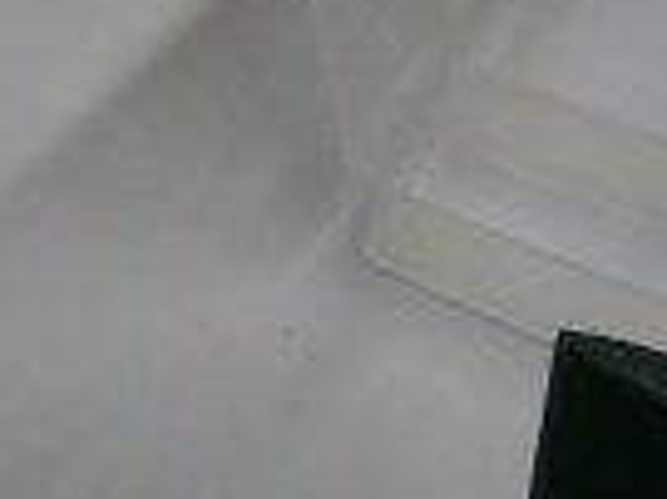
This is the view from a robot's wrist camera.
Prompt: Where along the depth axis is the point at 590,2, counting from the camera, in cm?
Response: 28.8 cm

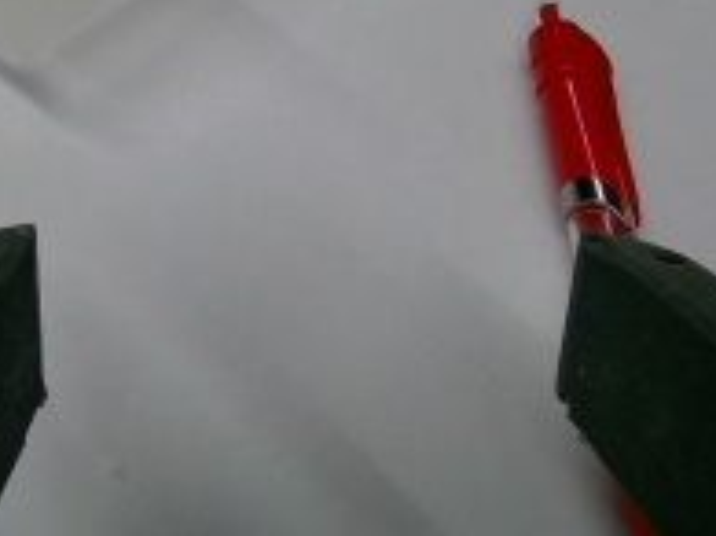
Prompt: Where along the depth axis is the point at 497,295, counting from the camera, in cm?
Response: 15.4 cm

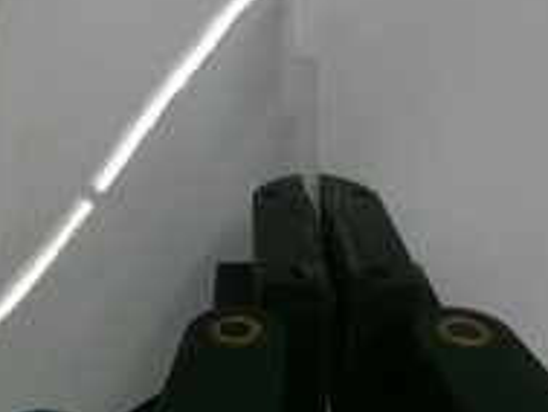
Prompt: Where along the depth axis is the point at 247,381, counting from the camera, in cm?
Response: 6.4 cm

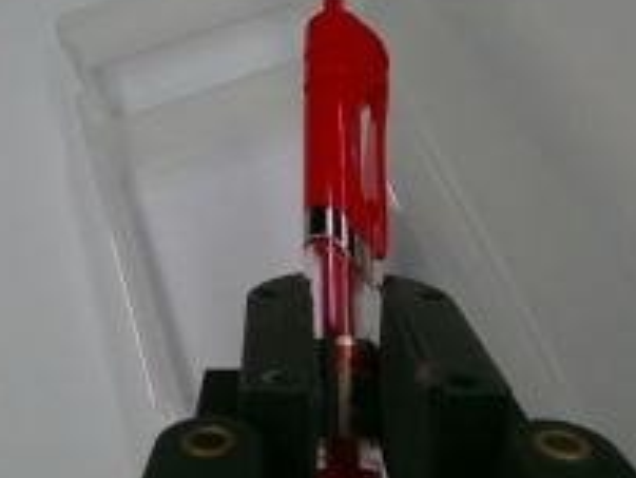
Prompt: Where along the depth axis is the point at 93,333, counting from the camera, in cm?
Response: 16.2 cm

